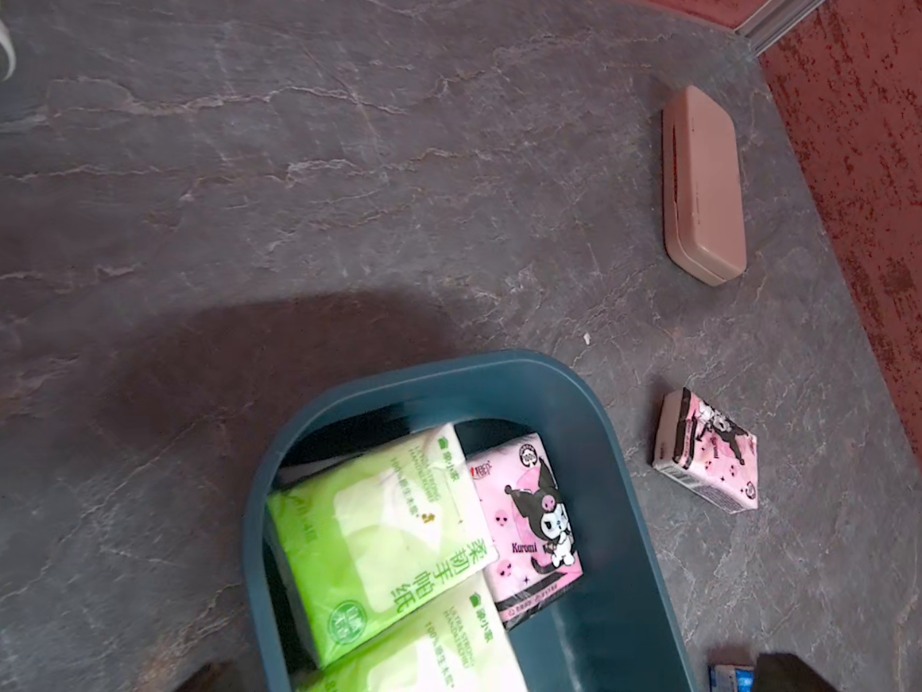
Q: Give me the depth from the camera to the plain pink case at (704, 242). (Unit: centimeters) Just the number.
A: 41.7
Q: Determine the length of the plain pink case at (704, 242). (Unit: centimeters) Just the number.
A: 16.7
